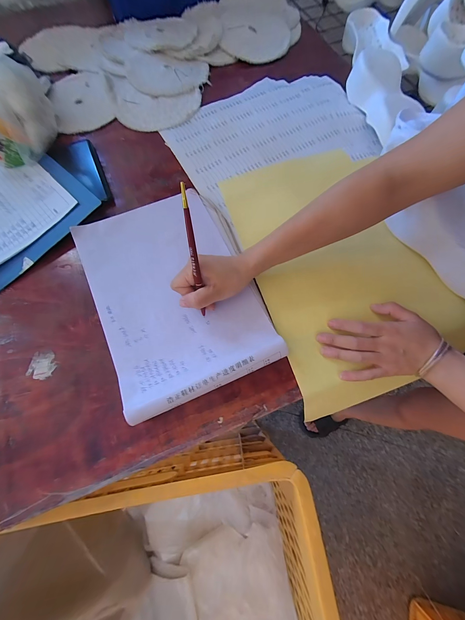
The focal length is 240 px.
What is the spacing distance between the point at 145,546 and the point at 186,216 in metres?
0.671

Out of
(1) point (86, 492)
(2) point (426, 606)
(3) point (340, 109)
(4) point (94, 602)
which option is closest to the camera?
(1) point (86, 492)

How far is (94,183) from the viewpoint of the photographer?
16.32 inches

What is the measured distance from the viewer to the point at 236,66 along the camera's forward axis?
21.98 inches

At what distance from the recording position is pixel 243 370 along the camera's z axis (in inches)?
11.74

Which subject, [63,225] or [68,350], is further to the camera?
[63,225]

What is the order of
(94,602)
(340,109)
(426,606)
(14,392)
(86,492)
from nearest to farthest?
(86,492)
(14,392)
(94,602)
(340,109)
(426,606)

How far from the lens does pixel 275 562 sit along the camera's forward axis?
18.70 inches

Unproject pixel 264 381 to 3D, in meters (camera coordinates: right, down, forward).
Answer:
(0.042, 0.095, 0.318)

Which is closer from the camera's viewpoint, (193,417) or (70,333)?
(193,417)

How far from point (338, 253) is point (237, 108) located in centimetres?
38.1

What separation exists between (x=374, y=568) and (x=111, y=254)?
134.5 centimetres

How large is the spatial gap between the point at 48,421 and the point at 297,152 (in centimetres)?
58.7

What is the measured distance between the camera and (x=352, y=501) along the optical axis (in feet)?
3.074

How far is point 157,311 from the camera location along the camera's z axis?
0.341m

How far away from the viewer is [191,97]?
50.2 centimetres

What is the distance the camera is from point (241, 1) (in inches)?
23.64

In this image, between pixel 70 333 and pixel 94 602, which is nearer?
pixel 70 333

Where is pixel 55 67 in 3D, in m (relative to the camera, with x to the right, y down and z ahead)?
(-0.406, -0.556, 0.542)

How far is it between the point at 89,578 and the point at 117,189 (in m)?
0.677

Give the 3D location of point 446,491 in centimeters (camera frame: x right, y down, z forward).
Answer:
(85.1, 72.3, 94.3)

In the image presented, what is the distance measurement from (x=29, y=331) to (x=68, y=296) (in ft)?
0.228

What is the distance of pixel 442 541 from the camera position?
0.889 meters
